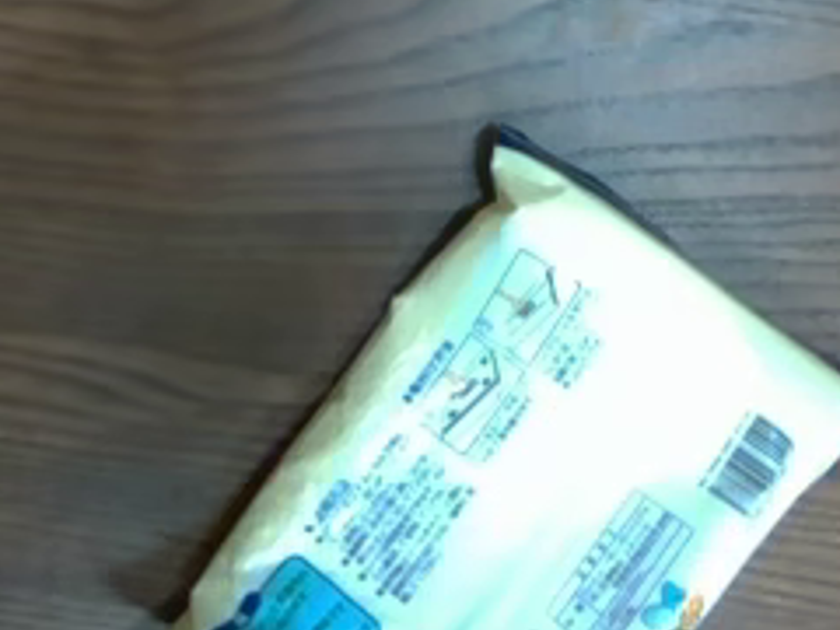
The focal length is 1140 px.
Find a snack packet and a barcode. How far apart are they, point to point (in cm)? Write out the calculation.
Snack packet: at (572, 435), depth ≈ 31.8 cm
Barcode: at (743, 477), depth ≈ 30.9 cm
Gap in the image plane ≈ 4.7 cm
Depth gap = 31.8 − 30.9 = 0.9 cm
Distance = √(gap in the image plane² + depth gap²) = √(4.7² + 0.9²) = 4.8 cm
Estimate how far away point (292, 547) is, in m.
0.318
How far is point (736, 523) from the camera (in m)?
0.307
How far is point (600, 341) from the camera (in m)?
0.315
